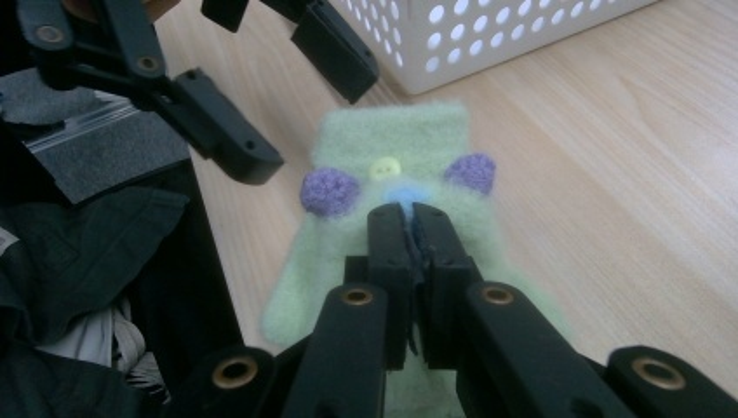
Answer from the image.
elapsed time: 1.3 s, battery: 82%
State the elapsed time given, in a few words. 1.3 s
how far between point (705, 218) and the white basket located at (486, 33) Somewhere around 14.5 cm.
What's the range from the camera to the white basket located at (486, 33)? About 21.8 cm from the camera.
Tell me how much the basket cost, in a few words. Can't tell from the photo.
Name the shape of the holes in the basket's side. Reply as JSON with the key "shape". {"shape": "oval"}
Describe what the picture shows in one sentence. Black gripper fingers are over a fuzzy light green knitted item with purple bumps and a button, lying on a pale wooden table near a white perforated basket.
